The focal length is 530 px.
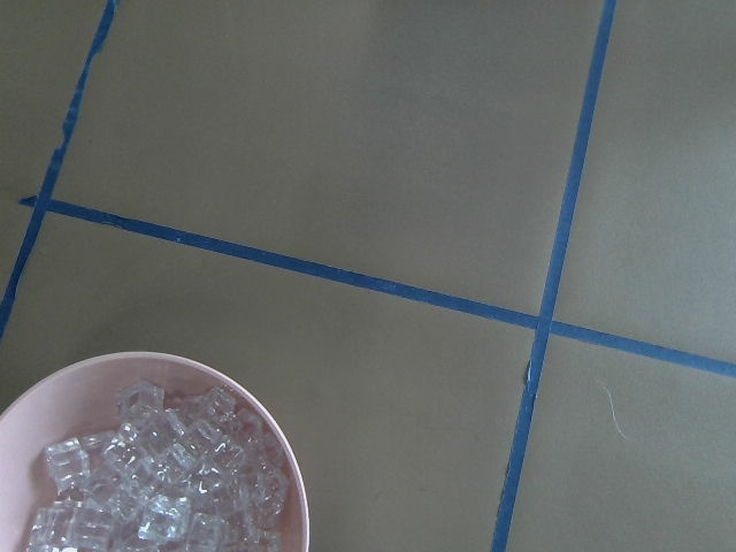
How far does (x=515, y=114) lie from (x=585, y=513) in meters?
0.307

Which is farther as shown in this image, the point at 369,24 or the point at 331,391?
the point at 369,24

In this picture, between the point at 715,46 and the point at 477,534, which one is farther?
the point at 715,46

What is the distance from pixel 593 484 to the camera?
15.25 inches

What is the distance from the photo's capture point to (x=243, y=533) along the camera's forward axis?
1.137ft

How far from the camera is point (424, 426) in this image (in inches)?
15.49

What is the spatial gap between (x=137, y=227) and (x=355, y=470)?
25.0 cm

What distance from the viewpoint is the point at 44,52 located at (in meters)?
0.435

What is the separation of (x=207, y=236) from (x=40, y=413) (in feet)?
0.538

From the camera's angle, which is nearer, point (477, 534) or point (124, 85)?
point (477, 534)

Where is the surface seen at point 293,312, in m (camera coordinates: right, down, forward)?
(-0.058, 0.029, 0.406)

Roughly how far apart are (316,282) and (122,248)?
0.504 feet

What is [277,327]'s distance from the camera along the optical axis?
404 millimetres

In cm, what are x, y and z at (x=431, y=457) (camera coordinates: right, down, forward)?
(4.6, 13.4, 39.0)

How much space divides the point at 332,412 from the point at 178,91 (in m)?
0.283

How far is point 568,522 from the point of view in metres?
0.384

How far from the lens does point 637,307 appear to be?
1.328 feet

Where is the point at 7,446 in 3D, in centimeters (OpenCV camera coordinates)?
(-21.5, 10.2, 31.4)

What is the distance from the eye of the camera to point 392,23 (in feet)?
1.436

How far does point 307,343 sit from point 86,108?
261 mm

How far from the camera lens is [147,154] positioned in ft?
1.388
